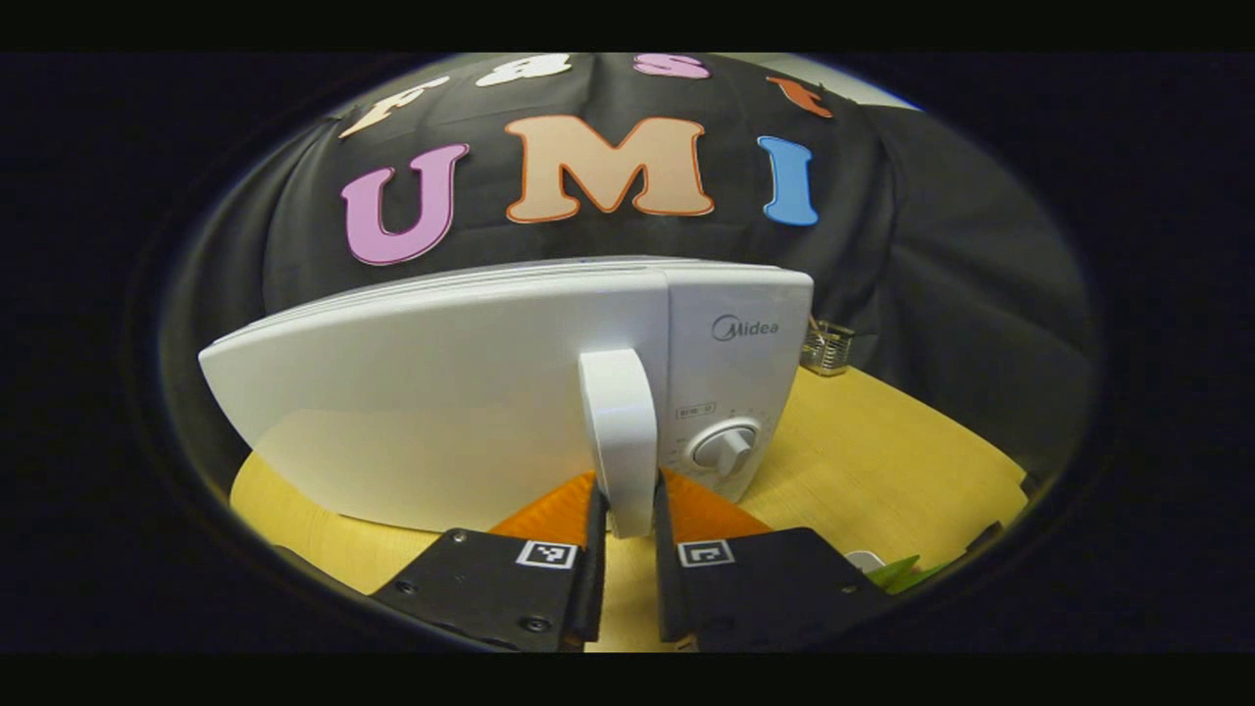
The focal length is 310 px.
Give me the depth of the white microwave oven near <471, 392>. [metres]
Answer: 0.118 metres
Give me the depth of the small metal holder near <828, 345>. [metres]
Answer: 0.485 metres
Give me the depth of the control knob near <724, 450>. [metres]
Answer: 0.157 metres
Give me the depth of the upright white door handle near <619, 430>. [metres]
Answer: 0.101 metres
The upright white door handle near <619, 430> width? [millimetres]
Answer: 22 millimetres
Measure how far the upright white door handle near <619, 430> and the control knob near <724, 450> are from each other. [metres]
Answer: 0.084 metres
